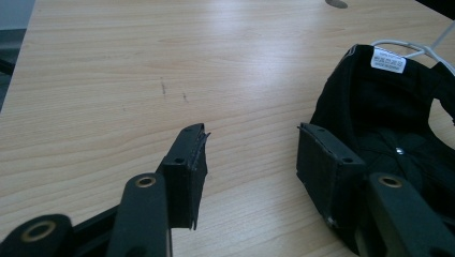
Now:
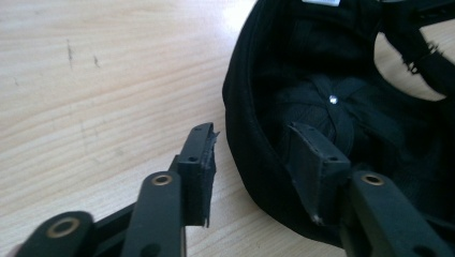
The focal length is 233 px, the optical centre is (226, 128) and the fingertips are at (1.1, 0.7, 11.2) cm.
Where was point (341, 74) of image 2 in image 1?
[403, 129]
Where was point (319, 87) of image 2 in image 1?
[386, 138]
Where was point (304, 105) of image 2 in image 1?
[374, 153]
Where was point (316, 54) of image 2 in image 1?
[376, 109]
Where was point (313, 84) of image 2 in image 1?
[381, 135]
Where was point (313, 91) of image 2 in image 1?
[382, 142]
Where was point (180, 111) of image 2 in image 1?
[258, 147]
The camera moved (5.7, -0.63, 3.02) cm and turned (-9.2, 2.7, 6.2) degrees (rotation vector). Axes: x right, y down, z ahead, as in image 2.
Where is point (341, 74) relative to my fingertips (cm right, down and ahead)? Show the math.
Same point in image 1: (403, 129)
Lens distortion: small
Corrected for the turn = (403, 129) rotated by (9.2, -2.7, -6.2) degrees = (386, 74)
Parallax in x = 386 - 341 = 45 px
Pixels from centre = 386 - 226 = 160 px
Depth = (focal length × move right - pixels from centre × move ahead) / parallax = (233 × 5.7 - 160 × 3.02) / 45 = (1328.1 - 483.2) / 45 = 844.9 / 45 = 18.8 cm
Right of the camera = (x - centre x) × depth / focal length = (341 - 226) × 18.8 / 233 = 9.3 cm
Down from the camera = (y - centre y) × depth / focal length = (74 - 128) × 18.8 / 233 = -4.4 cm
From the fingertips = (right, down, depth) - fingertips = (9.3, -4.4, 18.8) - (1.1, 0.7, 11.2) = (8.2, -5.1, 7.6) cm
Is that point where the fingertips would close? no
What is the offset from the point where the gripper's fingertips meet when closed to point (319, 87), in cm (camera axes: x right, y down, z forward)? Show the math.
Same point in image 1: (386, 138)
Lens distortion: small
Corrected for the turn = (386, 138) rotated by (9.2, -2.7, -6.2) degrees = (370, 84)
Parallax in x = 370 - 319 = 51 px
Pixels from centre = 370 - 226 = 144 px
Depth = (focal length × move right - pixels from centre × move ahead) / parallax = (233 × 5.7 - 144 × 3.02) / 51 = (1328.1 - 434.88) / 51 = 893.22 / 51 = 17.5 cm
Right of the camera = (x - centre x) × depth / focal length = (319 - 226) × 17.5 / 233 = 7.0 cm
Down from the camera = (y - centre y) × depth / focal length = (87 - 128) × 17.5 / 233 = -3.1 cm
From the fingertips = (right, down, depth) - fingertips = (7.0, -3.1, 17.5) - (1.1, 0.7, 11.2) = (5.9, -3.8, 6.3) cm
Is that point where the fingertips would close? no
